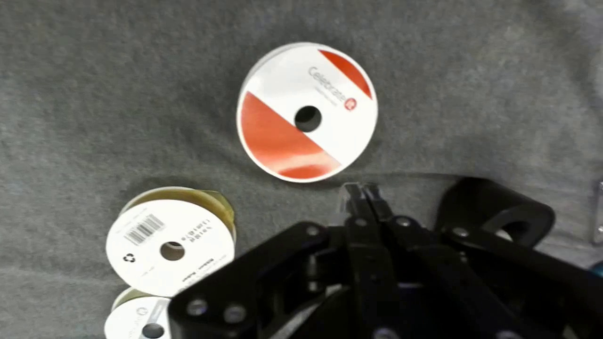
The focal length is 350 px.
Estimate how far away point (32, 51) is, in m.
0.228
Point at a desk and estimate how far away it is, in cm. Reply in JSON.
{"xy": [94, 94], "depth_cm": 24.4}
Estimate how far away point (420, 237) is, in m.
0.118
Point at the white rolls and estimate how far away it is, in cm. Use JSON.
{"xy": [150, 256], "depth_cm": 28.3}
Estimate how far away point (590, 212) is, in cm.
35.0
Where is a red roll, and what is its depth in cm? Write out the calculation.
Position in the image: (307, 98)
Endpoints: (238, 98), (375, 127)
Size in pixels = sqrt((375 - 238)^2 + (127 - 98)^2) = 140 px
Physical size ≈ 10.0 cm
Distance = focal length * physical size / size in pixels = 350 * 10.0 / 140 = 25.0 cm
